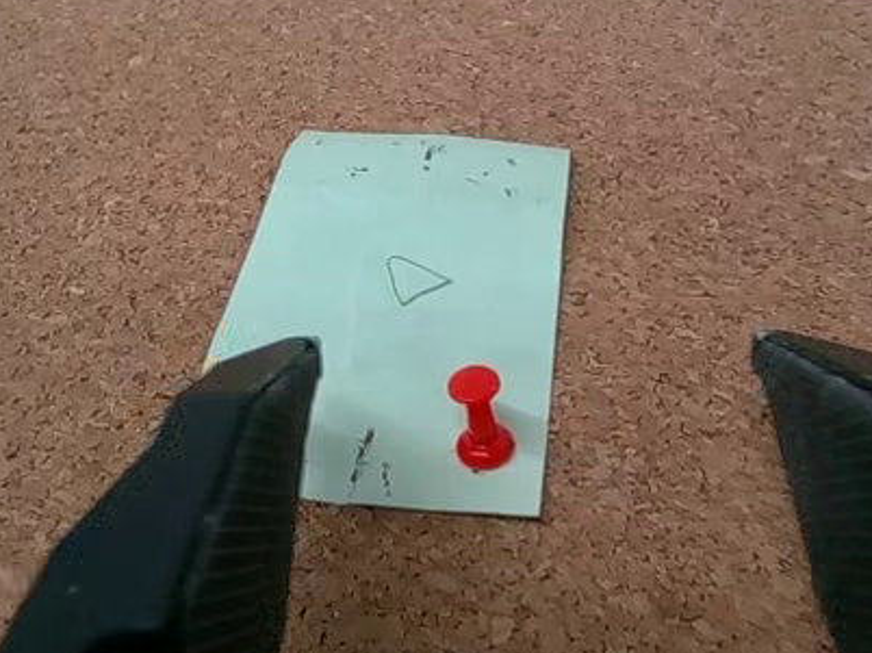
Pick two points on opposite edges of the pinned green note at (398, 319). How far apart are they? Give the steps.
True size ≈ 5.1 cm
Edge pixels: (225, 307), (559, 332)
Size in pixels = √((559 − 225)² + (332 − 307)²) = 335 px
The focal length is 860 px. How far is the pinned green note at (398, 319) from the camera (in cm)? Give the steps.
Distance from the camera = focal length × true size / size in pixels = 860 × 5.1 / 335 = 13.1 cm
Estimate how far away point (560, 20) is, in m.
0.186
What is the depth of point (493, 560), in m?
0.105
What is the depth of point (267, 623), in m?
0.082
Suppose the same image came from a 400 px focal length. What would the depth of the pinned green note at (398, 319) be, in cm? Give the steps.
Distance from the camera = focal length × true size / size in pixels = 400 × 5.1 / 335 = 6.1 cm
